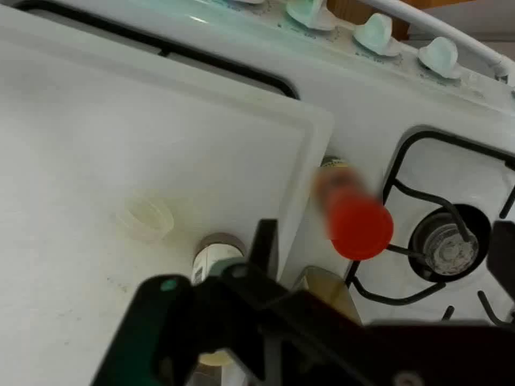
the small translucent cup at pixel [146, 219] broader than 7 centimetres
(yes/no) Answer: No
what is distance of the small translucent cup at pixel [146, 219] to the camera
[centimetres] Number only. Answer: 31.7
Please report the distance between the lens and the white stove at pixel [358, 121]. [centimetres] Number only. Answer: 34.3
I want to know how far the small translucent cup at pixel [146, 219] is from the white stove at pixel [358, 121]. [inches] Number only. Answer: 7.7
